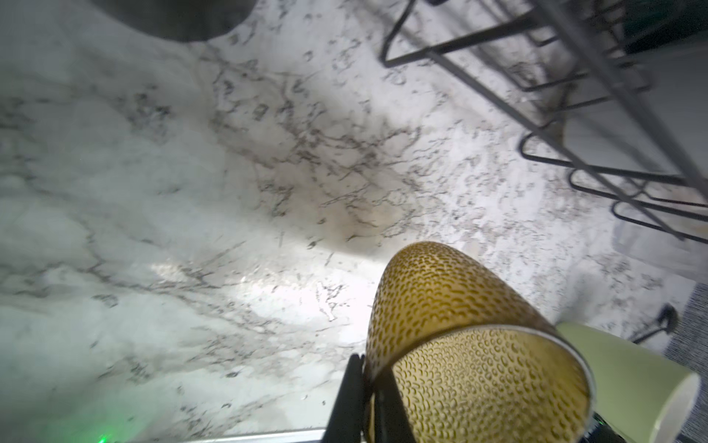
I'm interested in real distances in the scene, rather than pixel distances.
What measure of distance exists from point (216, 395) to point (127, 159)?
0.141 metres

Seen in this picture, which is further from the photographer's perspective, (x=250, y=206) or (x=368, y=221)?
(x=368, y=221)

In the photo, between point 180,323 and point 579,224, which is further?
point 579,224

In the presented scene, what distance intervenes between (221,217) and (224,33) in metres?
0.087

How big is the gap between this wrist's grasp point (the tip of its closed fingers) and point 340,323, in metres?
0.093

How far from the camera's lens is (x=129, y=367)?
13.9 centimetres

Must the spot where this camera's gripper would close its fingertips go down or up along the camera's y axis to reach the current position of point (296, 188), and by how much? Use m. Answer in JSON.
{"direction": "up", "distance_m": 0.072}

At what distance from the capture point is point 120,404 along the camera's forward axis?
0.141 meters

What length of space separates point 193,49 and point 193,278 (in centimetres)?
11.2

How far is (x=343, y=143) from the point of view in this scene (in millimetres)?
157

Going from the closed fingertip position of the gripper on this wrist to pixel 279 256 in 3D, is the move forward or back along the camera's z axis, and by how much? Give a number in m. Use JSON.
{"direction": "forward", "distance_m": 0.061}

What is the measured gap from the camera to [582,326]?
0.292 m

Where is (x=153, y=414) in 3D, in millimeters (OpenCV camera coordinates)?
(-126, 106, 149)

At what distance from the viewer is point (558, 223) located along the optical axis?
0.261m

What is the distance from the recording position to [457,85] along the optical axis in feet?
0.586

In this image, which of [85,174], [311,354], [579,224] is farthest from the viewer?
[579,224]

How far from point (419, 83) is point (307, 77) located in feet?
0.248

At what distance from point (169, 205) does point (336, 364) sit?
0.151m

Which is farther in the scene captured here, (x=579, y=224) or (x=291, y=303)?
(x=579, y=224)

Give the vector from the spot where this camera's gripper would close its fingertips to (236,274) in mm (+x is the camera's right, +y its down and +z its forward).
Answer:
(-76, -23, 54)

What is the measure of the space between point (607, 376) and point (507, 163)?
0.733 feet

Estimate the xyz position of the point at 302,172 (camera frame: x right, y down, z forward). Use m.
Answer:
(-0.036, -0.030, 0.151)

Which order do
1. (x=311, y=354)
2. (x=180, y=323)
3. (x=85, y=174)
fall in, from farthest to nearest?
(x=311, y=354) → (x=180, y=323) → (x=85, y=174)

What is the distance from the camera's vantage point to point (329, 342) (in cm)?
18.5

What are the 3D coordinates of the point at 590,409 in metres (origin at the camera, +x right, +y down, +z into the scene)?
(0.079, 0.059, 0.085)

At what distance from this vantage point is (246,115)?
13.4cm

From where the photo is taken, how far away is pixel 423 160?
18.2 centimetres
